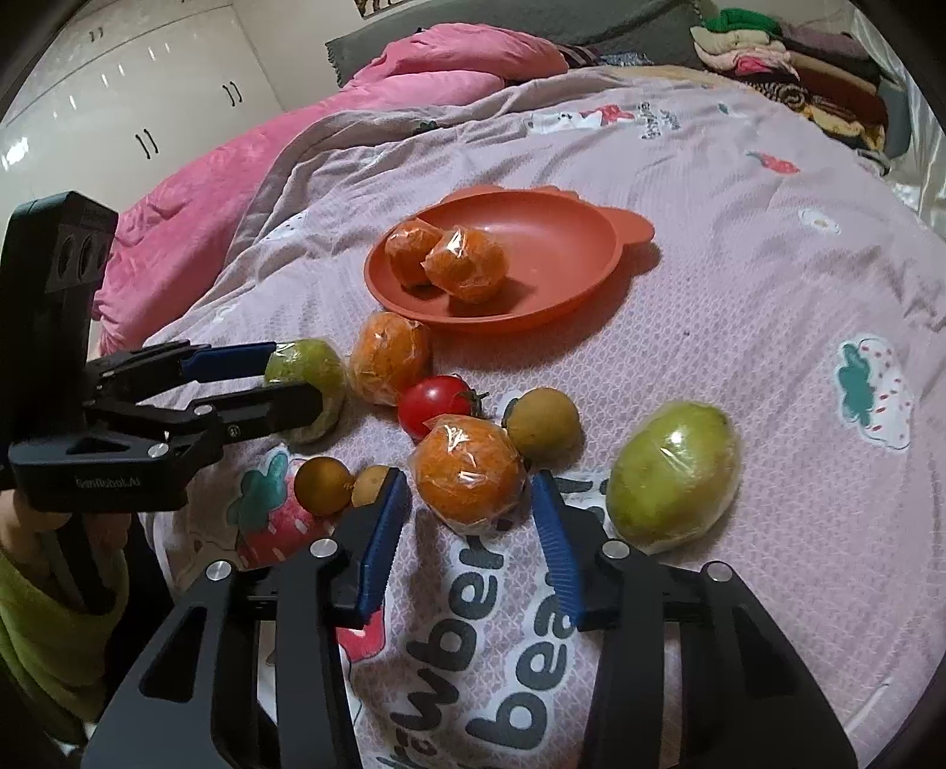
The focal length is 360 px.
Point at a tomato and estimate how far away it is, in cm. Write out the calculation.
Pixel: (434, 403)
Endpoints: (398, 421), (471, 388)
Size in pixels = √((471 - 398)² + (421 - 388)²) = 80 px
True size ≈ 3.4 cm
Depth = focal length · true size / size in pixels = 360 · 3.4 / 80 = 15.3 cm
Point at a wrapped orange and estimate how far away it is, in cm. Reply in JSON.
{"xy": [466, 473], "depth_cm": 11.2}
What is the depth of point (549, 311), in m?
0.142
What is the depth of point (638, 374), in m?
0.131
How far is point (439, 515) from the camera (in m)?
0.117
